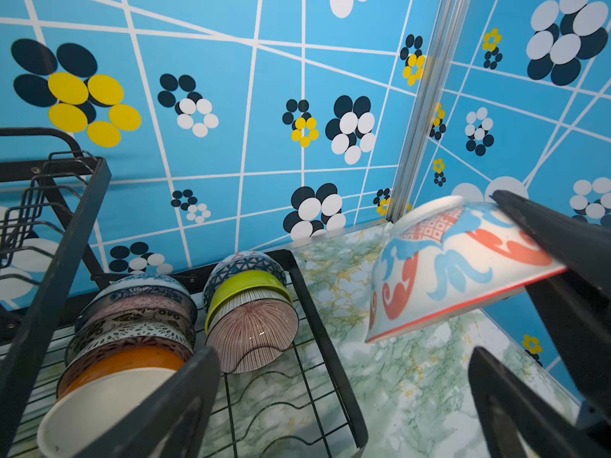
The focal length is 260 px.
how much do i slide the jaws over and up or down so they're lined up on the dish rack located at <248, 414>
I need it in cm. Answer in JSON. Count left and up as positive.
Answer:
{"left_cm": 11.0, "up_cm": -25.6}
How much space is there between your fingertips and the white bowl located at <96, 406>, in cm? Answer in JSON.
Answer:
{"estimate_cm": 32.3}
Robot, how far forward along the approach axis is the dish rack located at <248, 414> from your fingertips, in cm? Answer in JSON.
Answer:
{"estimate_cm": 11.5}
